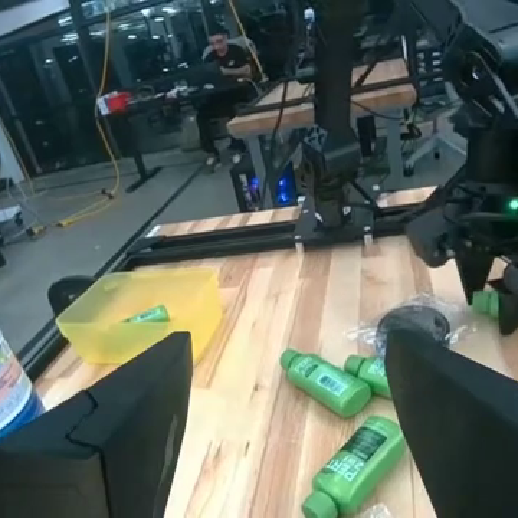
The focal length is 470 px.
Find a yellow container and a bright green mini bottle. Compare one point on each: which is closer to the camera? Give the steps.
Yellow container: at (110, 340), depth ≈ 56.4 cm
Bright green mini bottle: at (366, 367), depth ≈ 43.8 cm
Compare the depths: 43.8 < 56.4
Closer: bright green mini bottle
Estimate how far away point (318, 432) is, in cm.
41.7
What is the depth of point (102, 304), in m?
0.646
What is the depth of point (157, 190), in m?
4.438
